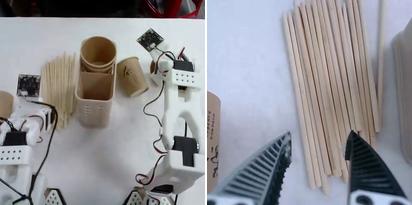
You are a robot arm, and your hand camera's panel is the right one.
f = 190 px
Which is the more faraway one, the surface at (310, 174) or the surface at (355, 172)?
surface at (310, 174)
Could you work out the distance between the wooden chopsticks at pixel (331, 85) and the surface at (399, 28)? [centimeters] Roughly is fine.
10
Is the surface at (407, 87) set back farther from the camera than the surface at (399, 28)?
No
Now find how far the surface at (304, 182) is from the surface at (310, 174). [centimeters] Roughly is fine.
1
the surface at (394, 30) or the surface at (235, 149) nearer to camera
surface at (235, 149)
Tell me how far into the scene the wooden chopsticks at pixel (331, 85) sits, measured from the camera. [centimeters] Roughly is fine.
19
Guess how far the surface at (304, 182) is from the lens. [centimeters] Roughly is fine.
17
